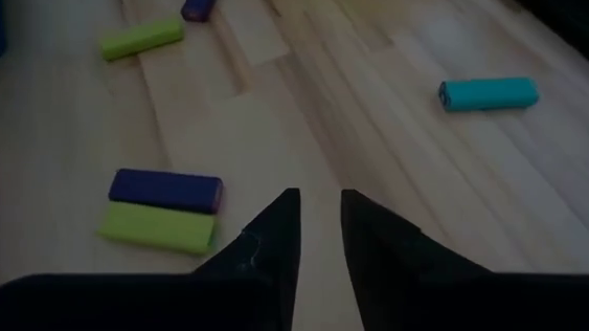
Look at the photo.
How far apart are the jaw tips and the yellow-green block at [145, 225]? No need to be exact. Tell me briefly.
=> The straight-line distance between the gripper tips and the yellow-green block at [145, 225] is 16 cm.
